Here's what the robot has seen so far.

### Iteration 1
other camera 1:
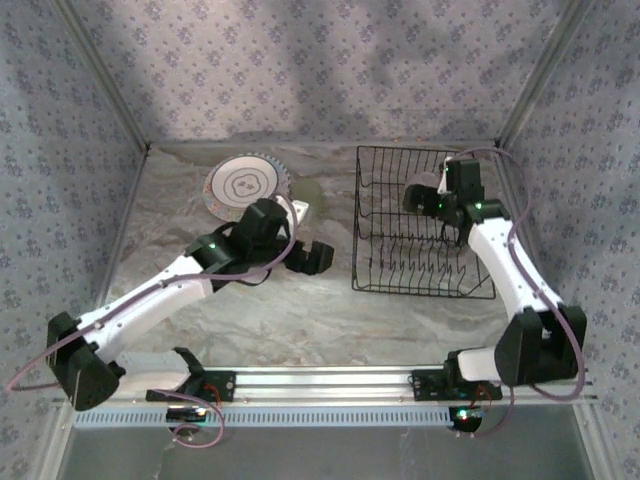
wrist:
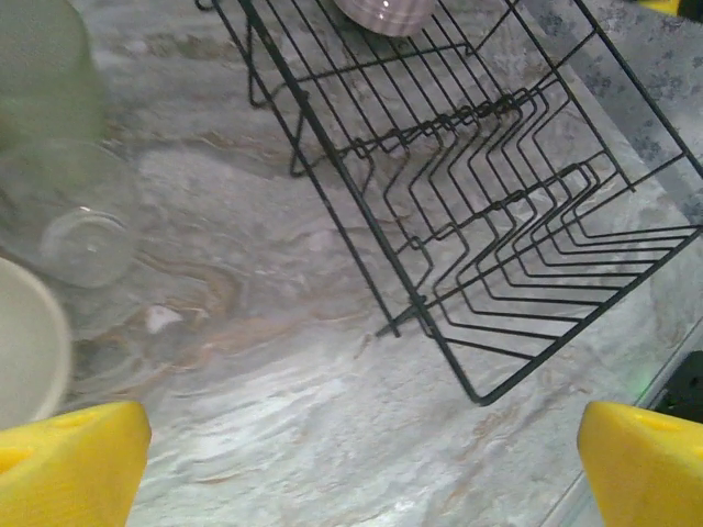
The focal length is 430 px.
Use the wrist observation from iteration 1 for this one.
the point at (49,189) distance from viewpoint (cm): 29.9
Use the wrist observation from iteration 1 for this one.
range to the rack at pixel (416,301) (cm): 23.4

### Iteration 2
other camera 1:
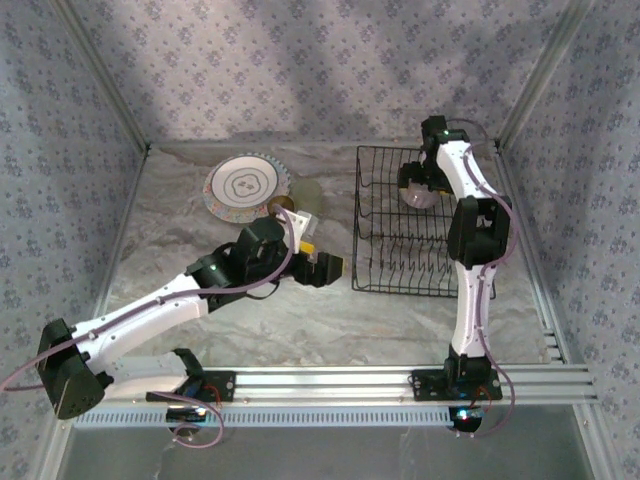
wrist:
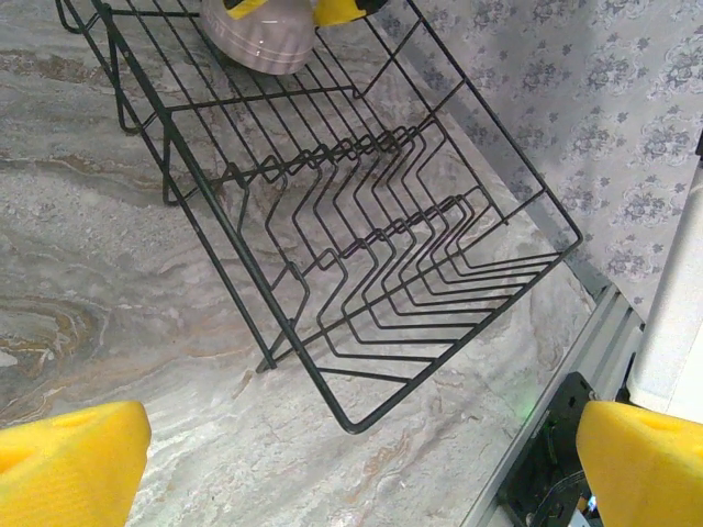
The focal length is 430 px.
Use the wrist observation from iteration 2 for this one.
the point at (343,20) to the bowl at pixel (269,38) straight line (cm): 8.4
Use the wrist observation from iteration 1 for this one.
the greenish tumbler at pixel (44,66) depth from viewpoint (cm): 21.1
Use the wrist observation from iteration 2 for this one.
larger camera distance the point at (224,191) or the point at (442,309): point at (442,309)
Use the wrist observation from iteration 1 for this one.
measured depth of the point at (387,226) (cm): 38.4
